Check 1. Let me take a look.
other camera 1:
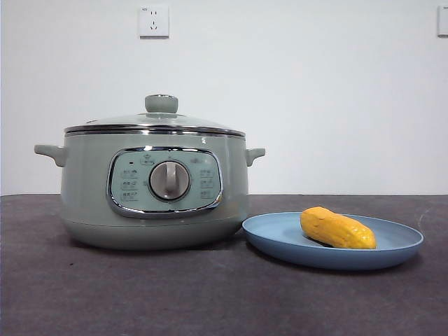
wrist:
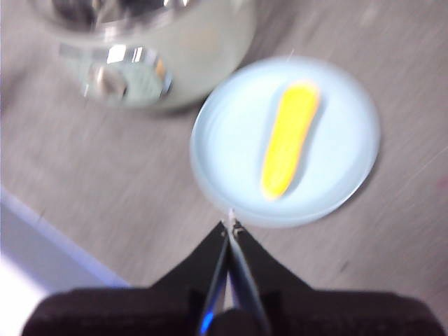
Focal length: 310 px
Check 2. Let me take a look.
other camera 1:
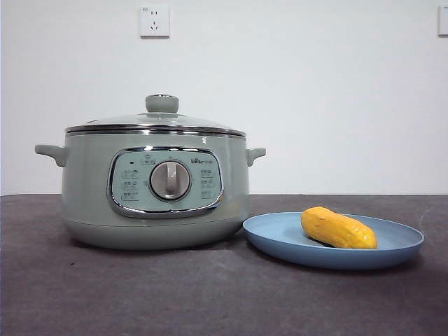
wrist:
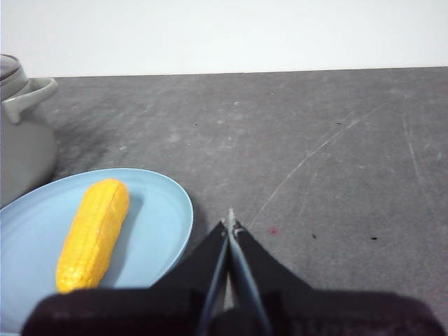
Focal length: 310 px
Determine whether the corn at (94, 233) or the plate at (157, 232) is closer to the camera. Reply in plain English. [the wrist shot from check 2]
The corn.
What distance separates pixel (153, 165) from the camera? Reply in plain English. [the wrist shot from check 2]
It's roughly 16.4 inches from the lens.
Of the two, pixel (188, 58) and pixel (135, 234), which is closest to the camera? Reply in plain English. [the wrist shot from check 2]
Pixel (135, 234) is closer to the camera.
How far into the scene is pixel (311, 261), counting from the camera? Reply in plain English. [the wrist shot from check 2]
I'd estimate 10.5 inches.
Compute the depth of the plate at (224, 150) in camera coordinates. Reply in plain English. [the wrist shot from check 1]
Depth: 14.8 inches.
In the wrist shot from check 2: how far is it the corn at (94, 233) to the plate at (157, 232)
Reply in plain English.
2.4 inches
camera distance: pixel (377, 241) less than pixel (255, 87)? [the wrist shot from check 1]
yes
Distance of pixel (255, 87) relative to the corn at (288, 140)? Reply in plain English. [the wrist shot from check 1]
Best guess: 4.2 inches.
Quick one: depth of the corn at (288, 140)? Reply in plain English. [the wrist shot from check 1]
I'd say 12.9 inches.
